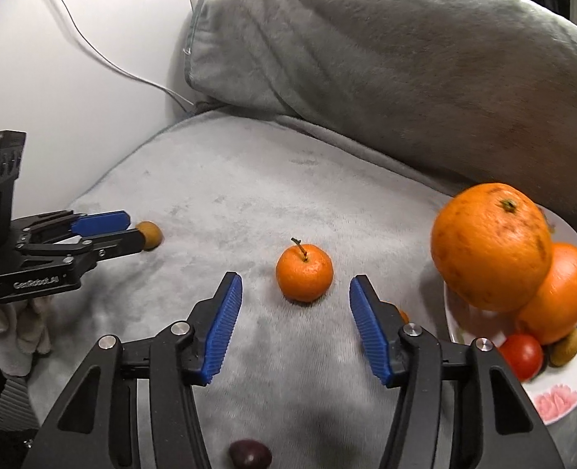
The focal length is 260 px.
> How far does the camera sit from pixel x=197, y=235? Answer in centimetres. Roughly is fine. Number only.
22
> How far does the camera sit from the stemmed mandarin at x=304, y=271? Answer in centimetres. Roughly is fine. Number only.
15
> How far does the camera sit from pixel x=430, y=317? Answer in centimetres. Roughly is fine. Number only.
14
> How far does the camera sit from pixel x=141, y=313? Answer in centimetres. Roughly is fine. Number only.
17
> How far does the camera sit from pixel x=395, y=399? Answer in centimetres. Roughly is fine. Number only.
12
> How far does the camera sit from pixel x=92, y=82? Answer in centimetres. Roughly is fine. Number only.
23
